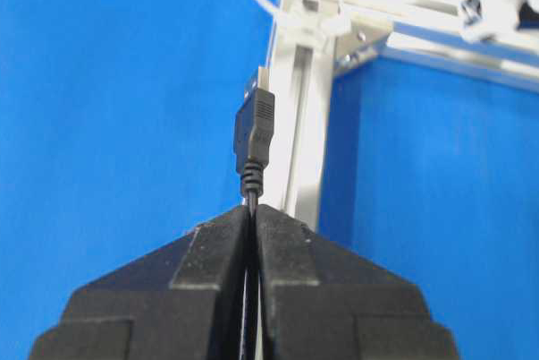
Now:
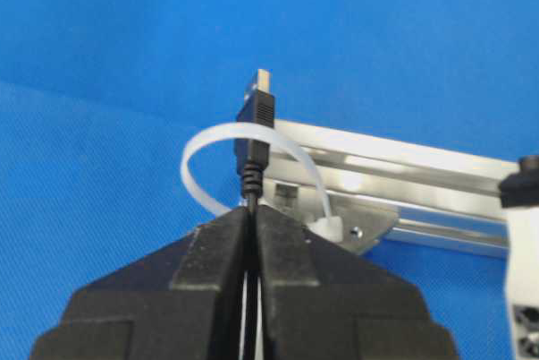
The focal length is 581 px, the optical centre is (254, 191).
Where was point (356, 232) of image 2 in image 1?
[361, 37]
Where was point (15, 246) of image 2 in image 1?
[108, 40]
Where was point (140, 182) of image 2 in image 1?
[198, 4]
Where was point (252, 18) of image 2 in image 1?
out of view
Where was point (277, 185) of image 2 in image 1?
[304, 0]
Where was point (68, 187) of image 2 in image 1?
[144, 4]
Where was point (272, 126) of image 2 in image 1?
moved
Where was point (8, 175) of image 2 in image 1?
out of view
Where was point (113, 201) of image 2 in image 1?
[178, 16]
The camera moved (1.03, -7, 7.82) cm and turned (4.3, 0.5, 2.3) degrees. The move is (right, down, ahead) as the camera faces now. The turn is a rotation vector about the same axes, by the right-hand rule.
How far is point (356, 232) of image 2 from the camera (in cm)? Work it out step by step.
Match in image 1: (361, 37)
Lens distortion: small
With the camera's turn undone = (361, 37) rotated by (-4.3, -0.5, -2.3) degrees = (349, 79)
Disparity in y = 79 - 232 = -153 px
Pixels from centre = 79 - 191 = -112 px
Depth = (focal length * move down - pixels from centre * move ahead) / disparity = (581 * (-7) - (-112) * 7.82) / (-153) = (-4067 - (-875.84)) / (-153) = -3191.16 / (-153) = 20.9 cm
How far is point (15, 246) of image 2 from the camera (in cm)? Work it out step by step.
Match in image 1: (108, 40)
Lens distortion: small
With the camera's turn undone = (108, 40) rotated by (-4.3, -0.5, -2.3) degrees = (100, 91)
Disparity in y = 91 - 246 = -155 px
Pixels from centre = 91 - 191 = -100 px
Depth = (focal length * move down - pixels from centre * move ahead) / disparity = (581 * (-7) - (-100) * 7.82) / (-155) = (-4067 - (-782)) / (-155) = -3285 / (-155) = 21.2 cm
